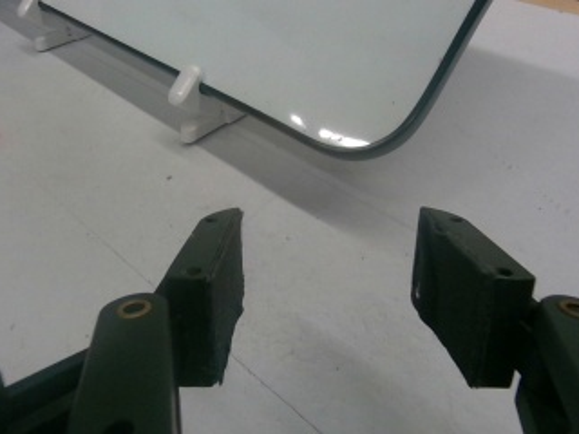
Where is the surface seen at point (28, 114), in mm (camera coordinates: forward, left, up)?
(240, 159, 62)

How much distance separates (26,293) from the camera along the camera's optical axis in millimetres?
161

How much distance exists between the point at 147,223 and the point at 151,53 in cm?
10.0

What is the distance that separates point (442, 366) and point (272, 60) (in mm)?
148

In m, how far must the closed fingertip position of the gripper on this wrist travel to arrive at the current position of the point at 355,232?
0.07

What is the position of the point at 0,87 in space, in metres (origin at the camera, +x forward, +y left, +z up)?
(0.260, 0.190, 0.085)

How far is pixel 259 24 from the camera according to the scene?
0.621 ft

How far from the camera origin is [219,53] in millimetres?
197

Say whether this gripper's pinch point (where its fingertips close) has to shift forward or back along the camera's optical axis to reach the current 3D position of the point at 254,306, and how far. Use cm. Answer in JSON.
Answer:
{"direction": "forward", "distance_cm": 4.4}

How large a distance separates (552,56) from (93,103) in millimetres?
321

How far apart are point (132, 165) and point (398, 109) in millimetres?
139

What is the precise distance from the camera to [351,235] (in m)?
0.18

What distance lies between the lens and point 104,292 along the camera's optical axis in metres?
0.16

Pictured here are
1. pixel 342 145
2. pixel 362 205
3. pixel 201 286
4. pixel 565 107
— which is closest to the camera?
pixel 201 286

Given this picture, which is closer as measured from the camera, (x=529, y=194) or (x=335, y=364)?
(x=335, y=364)

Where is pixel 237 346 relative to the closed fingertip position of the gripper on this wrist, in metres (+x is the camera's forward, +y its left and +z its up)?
(0.033, 0.029, -0.041)

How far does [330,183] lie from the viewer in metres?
0.20

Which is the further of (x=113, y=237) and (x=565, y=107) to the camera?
(x=565, y=107)

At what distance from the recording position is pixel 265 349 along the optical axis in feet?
0.47

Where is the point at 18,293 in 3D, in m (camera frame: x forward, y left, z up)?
(0.161, 0.110, -0.031)

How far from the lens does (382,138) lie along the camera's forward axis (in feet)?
0.52

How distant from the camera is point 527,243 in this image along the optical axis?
17.4 cm

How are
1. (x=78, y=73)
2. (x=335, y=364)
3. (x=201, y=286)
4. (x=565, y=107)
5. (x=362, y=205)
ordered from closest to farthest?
(x=201, y=286) < (x=335, y=364) < (x=362, y=205) < (x=565, y=107) < (x=78, y=73)

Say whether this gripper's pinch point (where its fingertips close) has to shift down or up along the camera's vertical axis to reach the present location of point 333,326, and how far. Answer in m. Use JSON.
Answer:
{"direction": "down", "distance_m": 0.035}

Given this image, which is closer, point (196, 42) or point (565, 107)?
point (196, 42)

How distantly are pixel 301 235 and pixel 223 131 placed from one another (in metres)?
0.09

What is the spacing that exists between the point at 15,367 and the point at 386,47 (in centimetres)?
18.7
